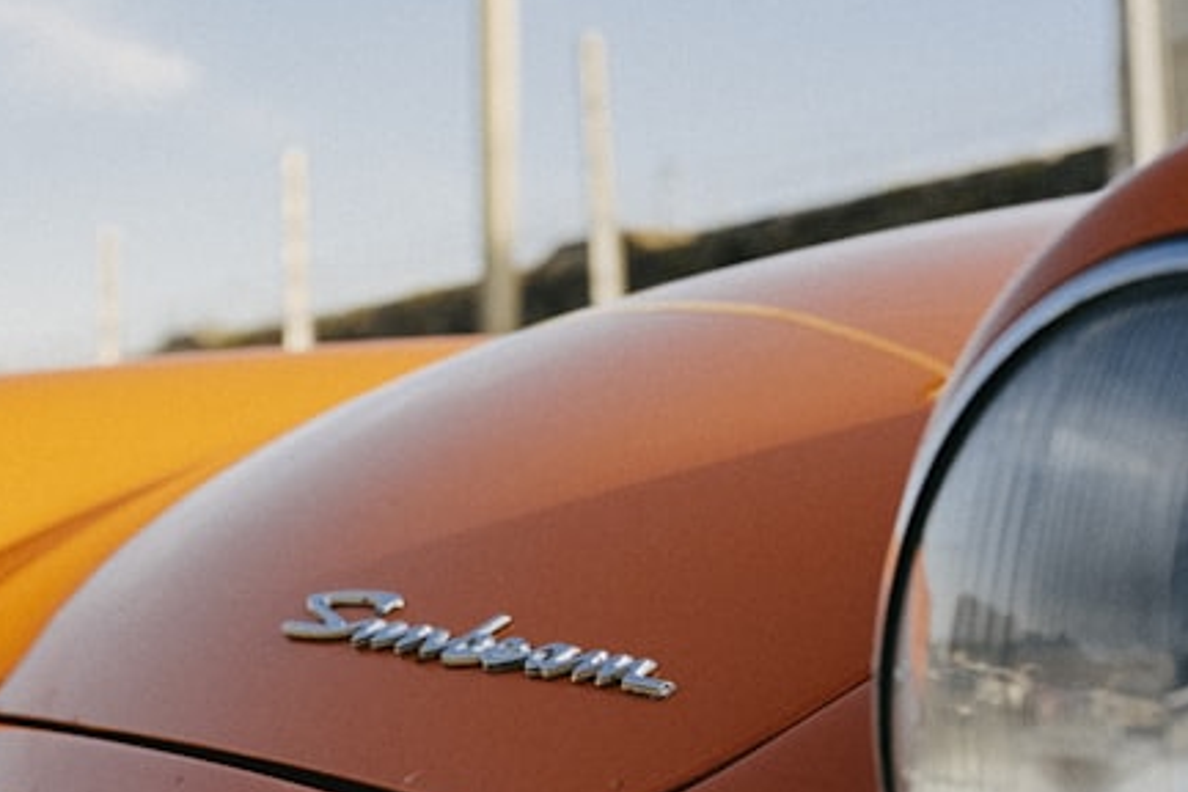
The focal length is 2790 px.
**From this vantage point, how far off is the sunbeam script badge in centimetres? Tell me briefly.**
Maybe 98.4 cm.

